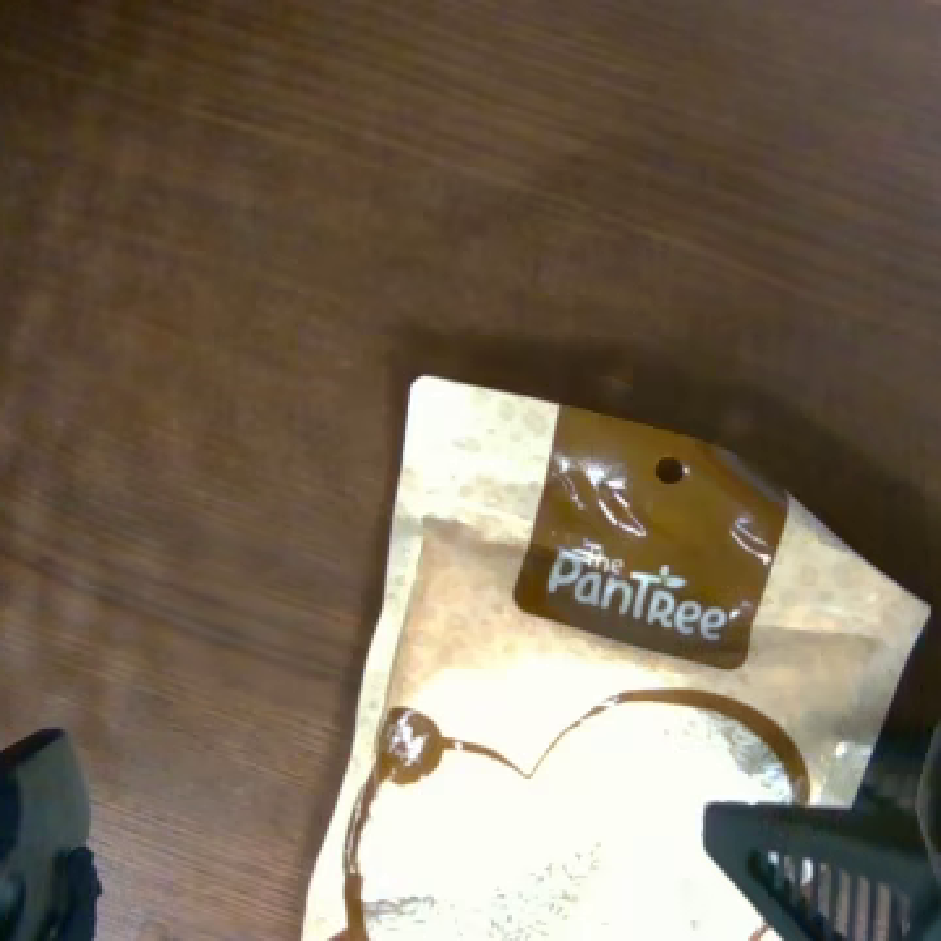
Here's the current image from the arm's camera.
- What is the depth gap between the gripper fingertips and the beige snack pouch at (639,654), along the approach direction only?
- 12.7 cm
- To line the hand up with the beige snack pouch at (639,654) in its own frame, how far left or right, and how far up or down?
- right 3.8 cm, down 8.4 cm
